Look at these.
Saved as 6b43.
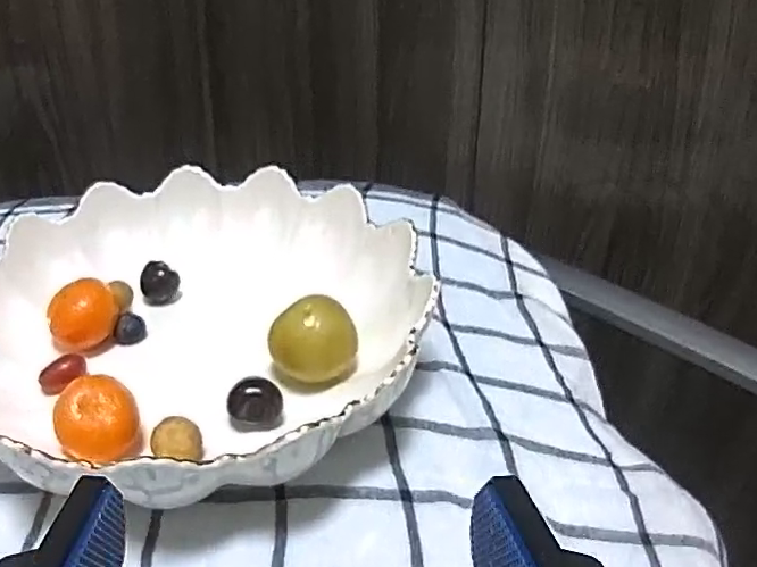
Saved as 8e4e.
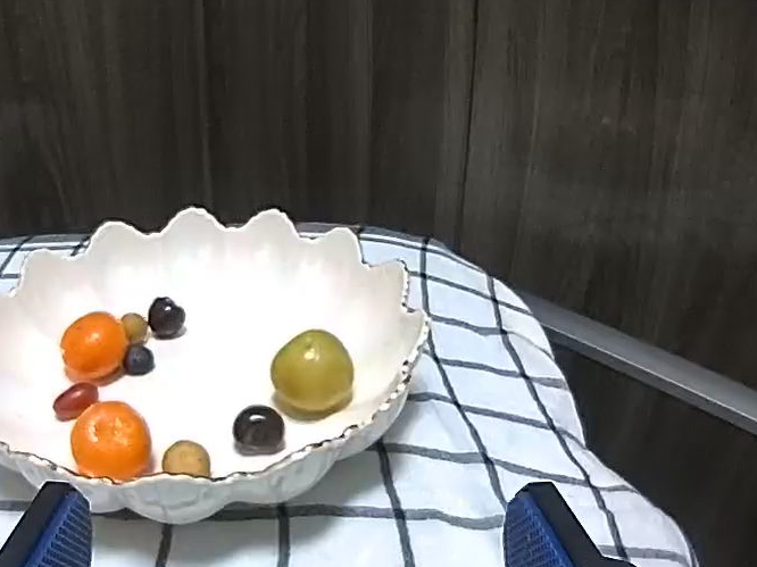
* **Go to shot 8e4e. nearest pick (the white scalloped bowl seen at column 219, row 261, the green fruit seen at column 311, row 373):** the green fruit
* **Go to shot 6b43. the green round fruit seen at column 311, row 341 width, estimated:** 47 mm
